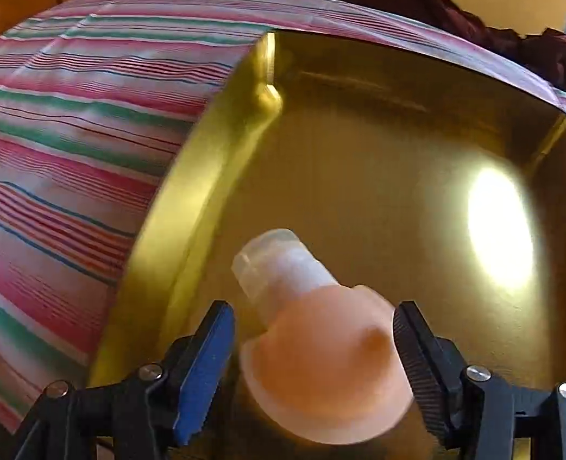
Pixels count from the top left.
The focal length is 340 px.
the spot at pixel 547,145 distance from viewpoint: 23 centimeters
the spot at pixel 167,89 depth value: 25 centimeters
camera proximity the spot at pixel 242,402 vs the spot at pixel 385,269: the spot at pixel 242,402
camera depth of the spot at pixel 429,214: 20 centimeters
the spot at pixel 177,347 depth estimate: 10 centimeters
viewer distance to the spot at pixel 123,369: 11 centimeters
